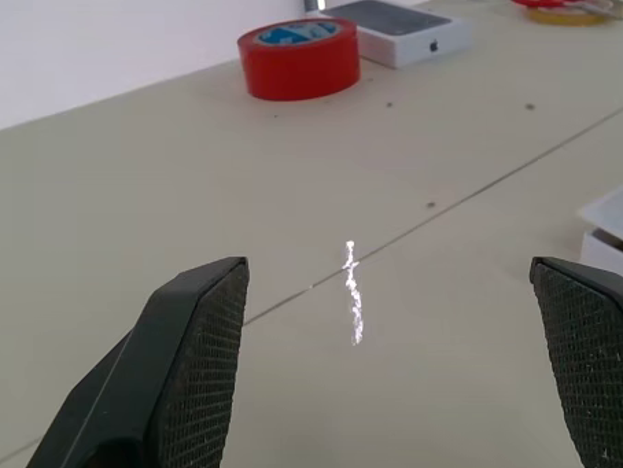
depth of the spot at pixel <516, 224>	278 millimeters
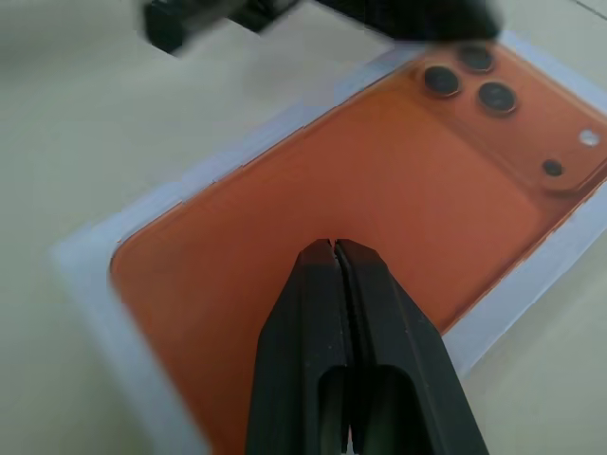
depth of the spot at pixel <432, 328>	66 millimeters
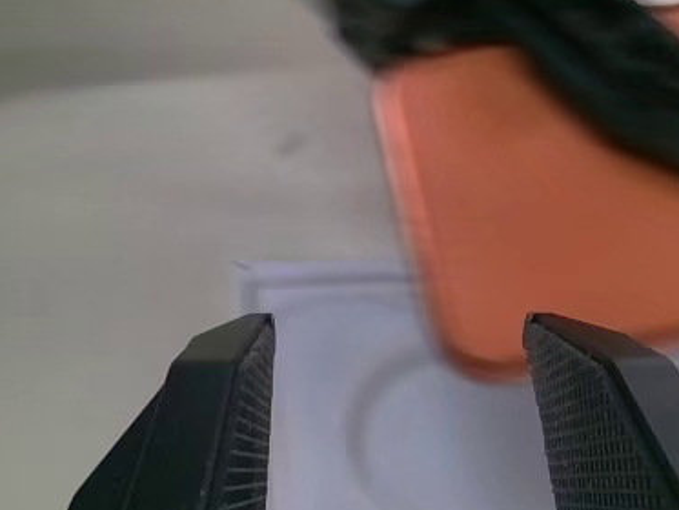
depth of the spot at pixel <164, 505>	61 millimeters
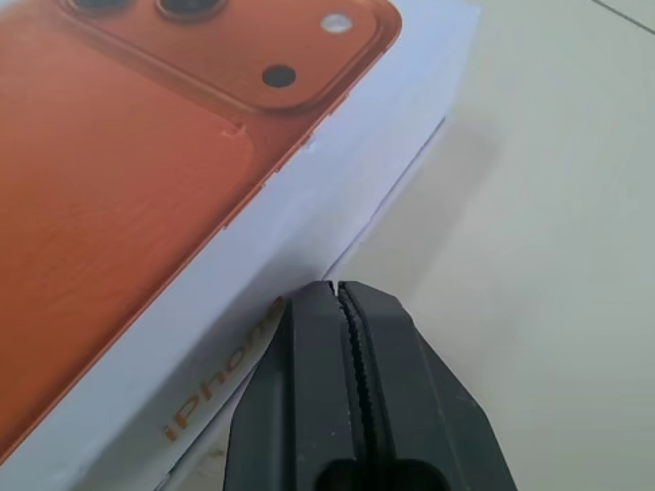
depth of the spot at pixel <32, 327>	74 millimeters
